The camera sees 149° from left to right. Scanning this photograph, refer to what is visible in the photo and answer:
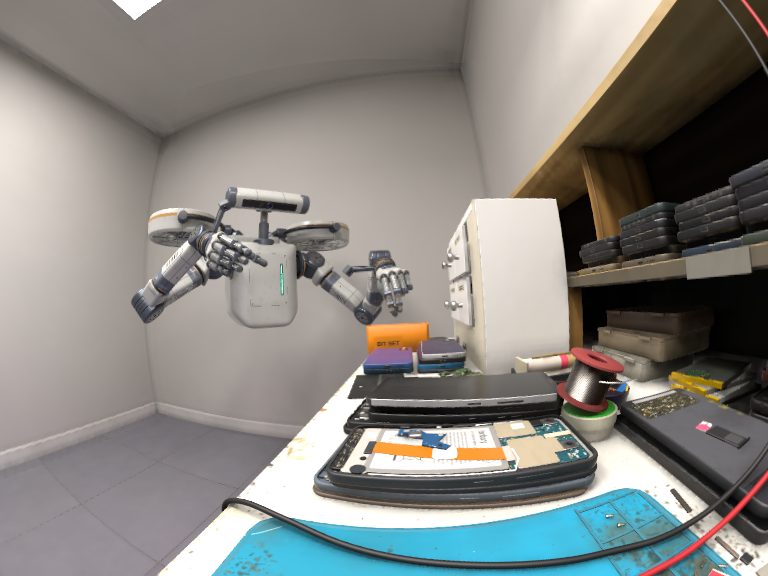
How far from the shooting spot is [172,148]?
6.313 ft

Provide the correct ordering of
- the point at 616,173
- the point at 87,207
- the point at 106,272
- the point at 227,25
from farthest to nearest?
the point at 106,272
the point at 87,207
the point at 227,25
the point at 616,173

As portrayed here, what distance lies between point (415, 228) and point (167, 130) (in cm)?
242.3

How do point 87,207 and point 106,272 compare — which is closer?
point 87,207

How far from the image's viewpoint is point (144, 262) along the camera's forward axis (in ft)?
6.177

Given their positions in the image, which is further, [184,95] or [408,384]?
[184,95]

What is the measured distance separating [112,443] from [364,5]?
310.4 centimetres

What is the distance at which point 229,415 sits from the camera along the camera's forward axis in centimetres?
174.3

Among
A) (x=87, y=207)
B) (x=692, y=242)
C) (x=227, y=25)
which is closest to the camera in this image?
(x=692, y=242)

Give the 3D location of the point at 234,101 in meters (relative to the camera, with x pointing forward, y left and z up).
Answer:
(1.779, 1.188, 1.483)

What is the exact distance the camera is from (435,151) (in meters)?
1.653

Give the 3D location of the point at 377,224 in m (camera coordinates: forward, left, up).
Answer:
(1.675, 0.038, 0.370)

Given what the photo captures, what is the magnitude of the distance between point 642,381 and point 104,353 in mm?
2624

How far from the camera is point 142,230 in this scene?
1.848 metres

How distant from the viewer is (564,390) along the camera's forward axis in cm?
17.7

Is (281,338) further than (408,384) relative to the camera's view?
Yes

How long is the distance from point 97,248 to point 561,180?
2613mm

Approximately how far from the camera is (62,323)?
1.051m

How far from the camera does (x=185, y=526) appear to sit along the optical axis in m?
0.688

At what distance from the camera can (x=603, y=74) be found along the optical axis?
390 mm

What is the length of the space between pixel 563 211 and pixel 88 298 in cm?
266.8

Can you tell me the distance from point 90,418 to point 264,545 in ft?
7.816

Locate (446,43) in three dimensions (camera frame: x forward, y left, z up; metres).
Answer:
(1.404, -0.407, 1.592)
